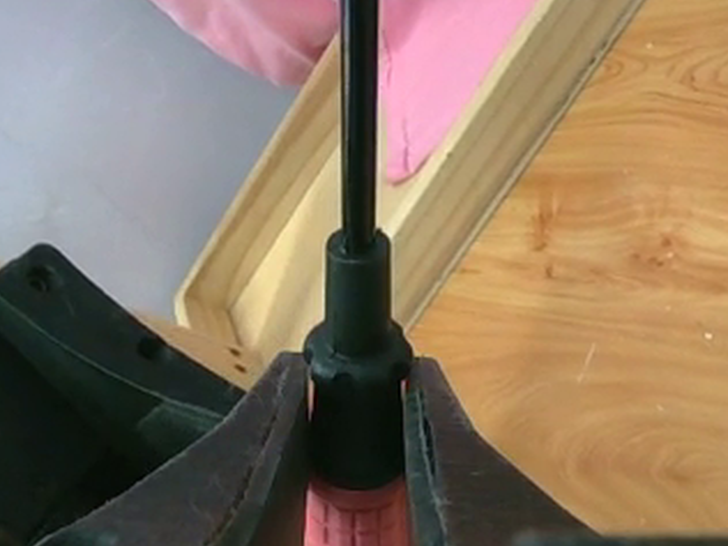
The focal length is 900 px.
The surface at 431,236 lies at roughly 22 inches from the camera.
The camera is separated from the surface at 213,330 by 30 inches.
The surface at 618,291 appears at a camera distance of 18 inches.
